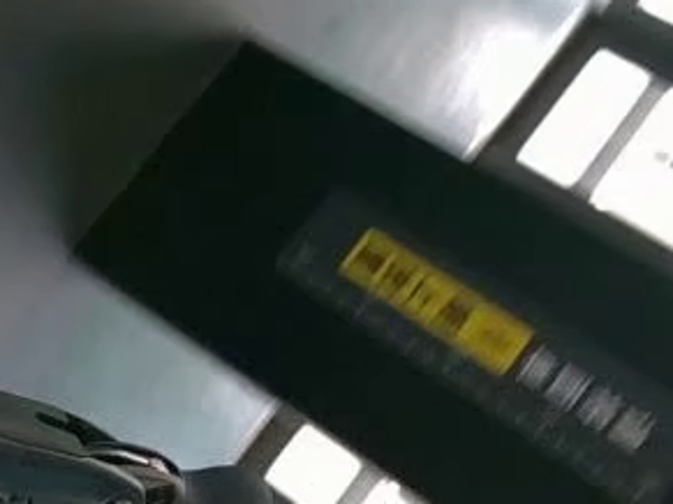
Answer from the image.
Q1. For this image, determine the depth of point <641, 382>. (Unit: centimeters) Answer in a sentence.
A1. The z-distance from the camera to point <641, 382> is 42.0 cm.

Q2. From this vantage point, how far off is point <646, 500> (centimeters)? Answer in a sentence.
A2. Point <646, 500> has a depth from the camera of 39.9 cm.

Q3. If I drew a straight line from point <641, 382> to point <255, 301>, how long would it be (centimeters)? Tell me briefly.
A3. Straight-line distance, point <641, 382> to point <255, 301>: 17.8 cm.

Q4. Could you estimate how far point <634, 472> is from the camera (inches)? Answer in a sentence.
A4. The estimated depth of point <634, 472> from the camera is 15.9 in.

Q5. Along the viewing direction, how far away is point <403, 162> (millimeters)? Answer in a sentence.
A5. The camera is separated from point <403, 162> by 487 mm.

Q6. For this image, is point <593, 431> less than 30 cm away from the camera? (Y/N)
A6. N

